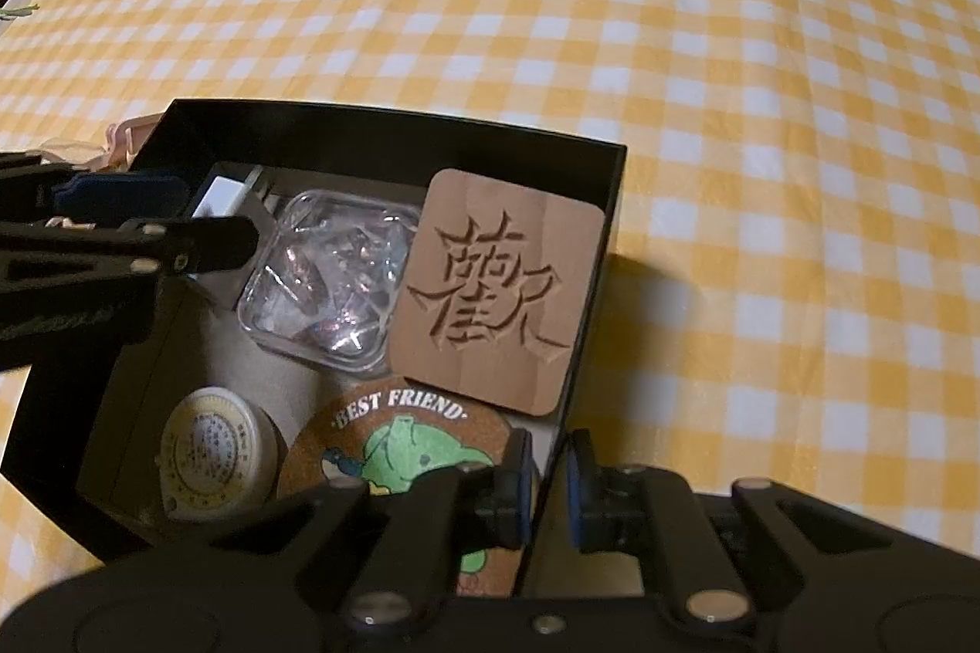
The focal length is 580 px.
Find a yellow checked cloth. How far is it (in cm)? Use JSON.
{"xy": [873, 292], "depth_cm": 22.0}
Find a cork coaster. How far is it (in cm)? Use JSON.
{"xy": [388, 431], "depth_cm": 19.6}
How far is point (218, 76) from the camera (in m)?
0.304
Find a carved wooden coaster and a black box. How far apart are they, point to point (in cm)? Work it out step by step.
Carved wooden coaster: at (500, 261), depth ≈ 19.5 cm
Black box: at (393, 149), depth ≈ 20.4 cm
Gap in the image plane ≈ 6.0 cm
Depth gap = 20.4 − 19.5 = 0.9 cm
Total distance = √(gap in the image plane² + depth gap²) = √(6.0² + 0.9²) = 6.1 cm
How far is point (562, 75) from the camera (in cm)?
27.7
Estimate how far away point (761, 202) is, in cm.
24.0
